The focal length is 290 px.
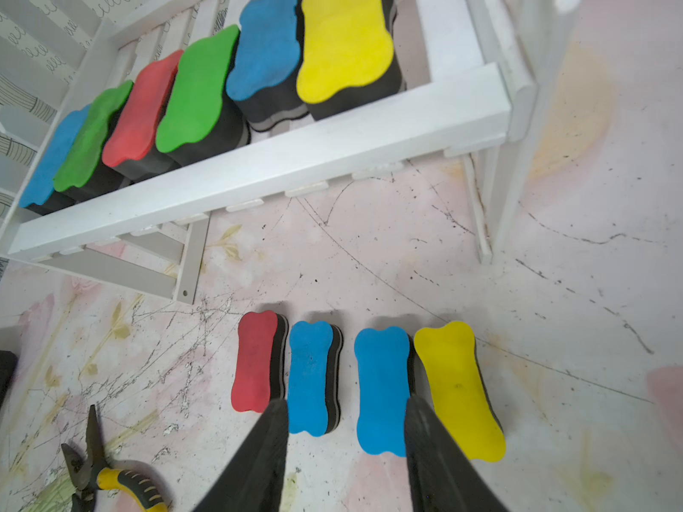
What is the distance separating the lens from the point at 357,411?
0.207 m

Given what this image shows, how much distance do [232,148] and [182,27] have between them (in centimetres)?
16.7

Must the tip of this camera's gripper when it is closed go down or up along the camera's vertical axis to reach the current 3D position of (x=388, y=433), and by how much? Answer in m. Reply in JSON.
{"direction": "down", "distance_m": 0.053}

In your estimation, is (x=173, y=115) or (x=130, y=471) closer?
(x=173, y=115)

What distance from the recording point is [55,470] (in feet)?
0.973

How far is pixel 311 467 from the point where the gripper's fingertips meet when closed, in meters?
0.145

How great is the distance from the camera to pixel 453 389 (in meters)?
0.171

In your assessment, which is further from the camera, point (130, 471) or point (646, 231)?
point (130, 471)

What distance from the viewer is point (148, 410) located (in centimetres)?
27.7

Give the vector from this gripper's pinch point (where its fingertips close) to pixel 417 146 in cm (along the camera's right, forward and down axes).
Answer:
(2.5, 0.1, -8.4)

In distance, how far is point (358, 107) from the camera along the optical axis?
0.107m

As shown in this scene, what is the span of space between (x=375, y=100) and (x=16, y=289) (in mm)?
637

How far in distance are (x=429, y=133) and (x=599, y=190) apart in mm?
181

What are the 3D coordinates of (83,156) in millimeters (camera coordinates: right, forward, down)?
(-143, 158, -51)

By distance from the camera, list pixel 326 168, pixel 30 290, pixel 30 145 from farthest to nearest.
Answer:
pixel 30 290, pixel 30 145, pixel 326 168

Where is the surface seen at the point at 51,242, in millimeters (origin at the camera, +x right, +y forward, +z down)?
(-164, 163, -7)

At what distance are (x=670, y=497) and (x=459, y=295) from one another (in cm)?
13.0

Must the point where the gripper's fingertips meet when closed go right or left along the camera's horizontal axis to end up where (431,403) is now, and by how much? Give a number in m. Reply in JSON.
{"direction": "right", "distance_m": 0.058}

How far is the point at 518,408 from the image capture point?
17.4 cm

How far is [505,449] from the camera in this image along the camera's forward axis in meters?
0.154

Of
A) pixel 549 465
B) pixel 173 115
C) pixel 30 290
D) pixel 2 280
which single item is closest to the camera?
pixel 173 115

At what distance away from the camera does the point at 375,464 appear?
0.193 m

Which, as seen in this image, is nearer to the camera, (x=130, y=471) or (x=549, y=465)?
(x=549, y=465)

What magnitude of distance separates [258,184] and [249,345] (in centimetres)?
16.0

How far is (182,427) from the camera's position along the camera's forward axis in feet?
0.843

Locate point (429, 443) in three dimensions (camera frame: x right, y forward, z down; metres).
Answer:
(0.022, 0.073, 0.044)

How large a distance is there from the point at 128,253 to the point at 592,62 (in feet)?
1.706
